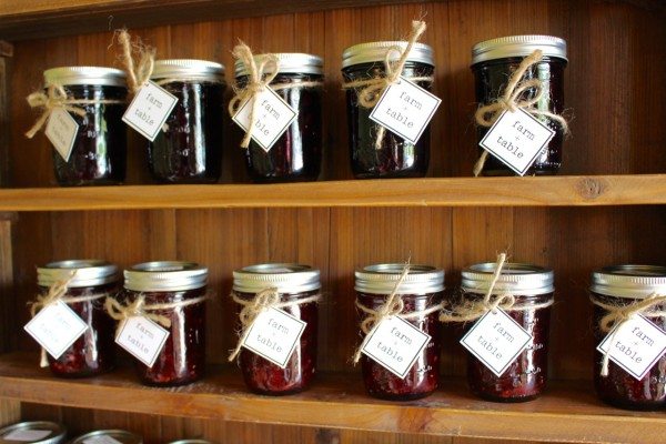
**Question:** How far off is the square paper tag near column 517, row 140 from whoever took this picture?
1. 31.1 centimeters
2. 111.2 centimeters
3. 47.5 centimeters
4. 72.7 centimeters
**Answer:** 4. 72.7 centimeters

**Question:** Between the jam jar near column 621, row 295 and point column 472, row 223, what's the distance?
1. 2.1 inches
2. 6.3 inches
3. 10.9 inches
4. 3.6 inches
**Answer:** 2. 6.3 inches

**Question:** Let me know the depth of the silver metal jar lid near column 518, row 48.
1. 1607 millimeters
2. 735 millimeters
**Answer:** 2. 735 millimeters

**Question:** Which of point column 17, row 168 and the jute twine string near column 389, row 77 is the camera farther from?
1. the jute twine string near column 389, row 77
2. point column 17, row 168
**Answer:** 2. point column 17, row 168

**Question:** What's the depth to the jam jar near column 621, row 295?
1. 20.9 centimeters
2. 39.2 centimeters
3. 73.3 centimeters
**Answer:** 3. 73.3 centimeters

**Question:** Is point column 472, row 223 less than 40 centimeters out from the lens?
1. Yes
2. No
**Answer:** 2. No

